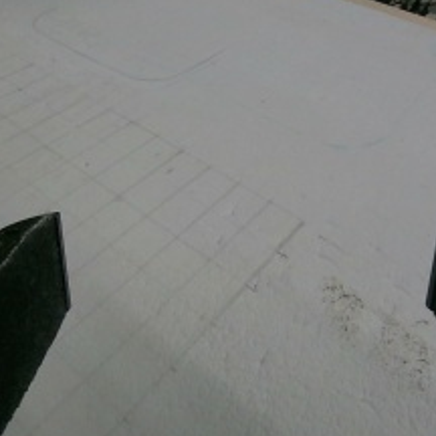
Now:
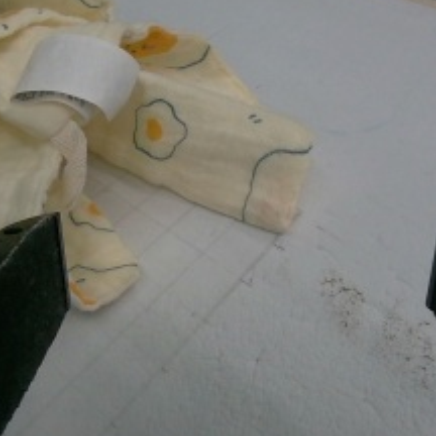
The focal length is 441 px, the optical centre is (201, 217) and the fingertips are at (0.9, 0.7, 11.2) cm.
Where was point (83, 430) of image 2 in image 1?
[98, 424]
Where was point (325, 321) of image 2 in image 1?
[327, 326]
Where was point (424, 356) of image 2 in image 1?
[420, 359]
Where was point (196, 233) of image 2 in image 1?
[204, 240]
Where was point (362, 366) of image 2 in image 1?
[361, 368]
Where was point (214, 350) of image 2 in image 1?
[221, 351]
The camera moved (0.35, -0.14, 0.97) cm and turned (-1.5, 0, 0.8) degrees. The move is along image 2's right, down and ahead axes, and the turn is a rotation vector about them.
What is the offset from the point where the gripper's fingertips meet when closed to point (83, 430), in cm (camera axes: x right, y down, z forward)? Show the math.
Same point in image 1: (98, 424)
Lens distortion: small
Corrected for the turn = (98, 424) rotated by (1.5, 0, -0.8) degrees = (102, 411)
Disparity in x = 102 - 83 = 19 px
Pixels from centre = 102 - 201 = -99 px
Depth = (focal length × move right - pixels from centre × move ahead) / disparity = (441 × 0.35 - (-99) × 0.97) / 19 = (154.35 - (-96.03)) / 19 = 250.38 / 19 = 13.2 cm
Right of the camera = (x - centre x) × depth / focal length = (83 - 201) × 13.2 / 441 = -3.5 cm
Down from the camera = (y - centre y) × depth / focal length = (430 - 217) × 13.2 / 441 = 6.4 cm
From the fingertips = (right, down, depth) - fingertips = (-3.5, 6.4, 13.2) - (0.9, 0.7, 11.2) = (-4.4, 5.7, 2.0) cm
Between the fingers? no
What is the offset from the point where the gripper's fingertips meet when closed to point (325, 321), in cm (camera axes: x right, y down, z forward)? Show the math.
Same point in image 1: (327, 326)
Lens distortion: small
Corrected for the turn = (327, 326) rotated by (1.5, 0, -0.8) degrees = (328, 312)
Disparity in y = 312 - 321 = -9 px, too small to triangulate
Depth by eye ≈ 16.7 cm
Right of the camera = (x - centre x) × depth / focal length = (325 - 201) × 16.7 / 441 = 4.7 cm
Down from the camera = (y - centre y) × depth / focal length = (321 - 217) × 16.7 / 441 = 3.9 cm
From the fingertips = (right, down, depth) - fingertips = (4.7, 3.9, 16.7) - (0.9, 0.7, 11.2) = (3.8, 3.2, 5.5) cm
Between the fingers? no
